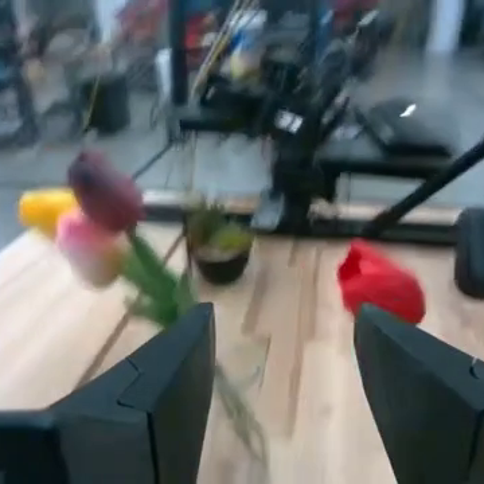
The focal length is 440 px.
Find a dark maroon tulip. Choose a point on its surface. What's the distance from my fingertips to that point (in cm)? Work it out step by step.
Where the fingertips would meet: at (287, 322), depth ≈ 11.0 cm
Dark maroon tulip: at (106, 194), depth ≈ 22.1 cm
Forward = object depth − fingertip depth = 22.1 − 11.0 = 11.1 cm
Right of the fingertips ≈ -8.1 cm
Down from the fingertips ≈ -4.5 cm
Distance = √(forward² + right² + down²) = √(11.1² + (-8.1)² + (-4.5)²) = 14.5 cm
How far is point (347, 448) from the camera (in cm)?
45.9
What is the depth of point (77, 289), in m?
0.45
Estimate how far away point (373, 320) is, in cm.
9.4
